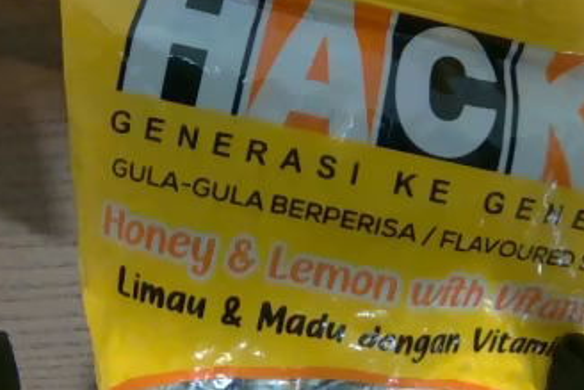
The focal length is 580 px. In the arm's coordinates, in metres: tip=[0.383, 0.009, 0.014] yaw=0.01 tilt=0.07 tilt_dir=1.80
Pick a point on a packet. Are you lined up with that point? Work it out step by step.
Packet: at (453, 59)
Where the gripper would land: (271, 363)
Gap right in the picture ≈ 0.024 m
Gap up in the picture ≈ 0.050 m
Picture right, in the arm's axes = (cos(yaw), sin(yaw)) = (cos(0.01), sin(0.01)) = (1.000, 0.010)
Picture up, in the arm's axes = (-sin(yaw), cos(yaw)) = (-0.010, 1.000)
Move = gap right × picture right + gap up × picture up = 0.024 × (1.000, 0.010) + 0.050 × (-0.010, 1.000) = (0.024, 0.050) m
Goal = tip + move = (0.383, 0.009) + (0.024, 0.050) = (0.407, 0.059) m
Length of the move = √(0.024² + 0.050²) = 0.055 m
Lined up (within 0.02 m)? 0.055 ≥ 0.02, so no
